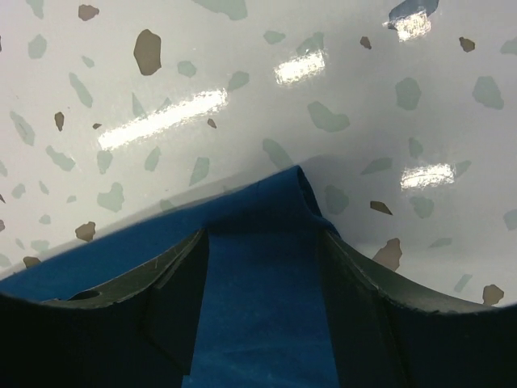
Q: Can you tell how far the navy cloth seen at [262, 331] is from the camera?
A: The navy cloth has a depth from the camera of 18.2 cm.
